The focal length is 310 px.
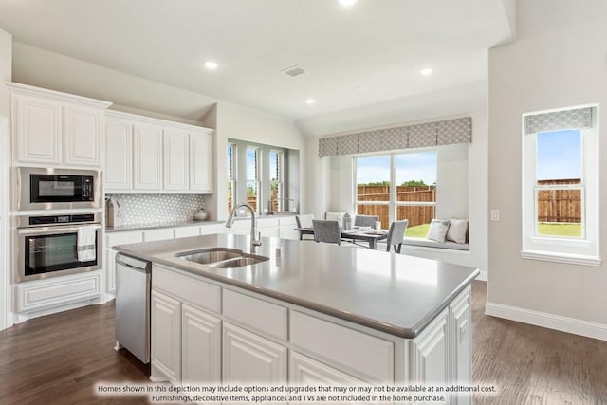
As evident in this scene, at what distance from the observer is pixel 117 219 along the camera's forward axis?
4.36 metres

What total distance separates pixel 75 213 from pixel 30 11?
1975mm

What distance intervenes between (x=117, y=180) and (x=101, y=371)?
8.54 feet

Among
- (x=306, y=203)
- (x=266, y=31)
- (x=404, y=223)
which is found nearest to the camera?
(x=266, y=31)

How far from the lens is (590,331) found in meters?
2.89

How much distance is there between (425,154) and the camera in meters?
5.86

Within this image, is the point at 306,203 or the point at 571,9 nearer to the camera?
the point at 571,9

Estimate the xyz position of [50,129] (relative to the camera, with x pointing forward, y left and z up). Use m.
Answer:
(3.36, 2.71, 0.78)

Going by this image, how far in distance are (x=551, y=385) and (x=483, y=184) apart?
133 inches

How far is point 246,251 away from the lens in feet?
7.46

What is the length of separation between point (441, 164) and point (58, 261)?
5.74 metres

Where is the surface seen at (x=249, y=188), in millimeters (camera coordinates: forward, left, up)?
(6520, 1115, 296)

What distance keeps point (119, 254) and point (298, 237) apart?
4.45 meters

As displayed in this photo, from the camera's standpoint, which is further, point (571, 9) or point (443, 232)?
point (443, 232)

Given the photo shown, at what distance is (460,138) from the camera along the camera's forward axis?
5074 mm

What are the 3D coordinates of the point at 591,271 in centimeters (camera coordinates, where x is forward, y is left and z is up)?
(291, -268, -64)

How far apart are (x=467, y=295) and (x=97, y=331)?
3242 millimetres

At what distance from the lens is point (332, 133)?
672 cm

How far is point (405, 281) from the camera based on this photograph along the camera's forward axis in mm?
1519

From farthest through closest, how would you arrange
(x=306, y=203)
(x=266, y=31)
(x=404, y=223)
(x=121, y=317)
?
(x=306, y=203), (x=404, y=223), (x=266, y=31), (x=121, y=317)

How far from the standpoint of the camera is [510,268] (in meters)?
3.32

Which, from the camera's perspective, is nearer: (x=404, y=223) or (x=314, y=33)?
(x=314, y=33)

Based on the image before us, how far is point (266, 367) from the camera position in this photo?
1.43m
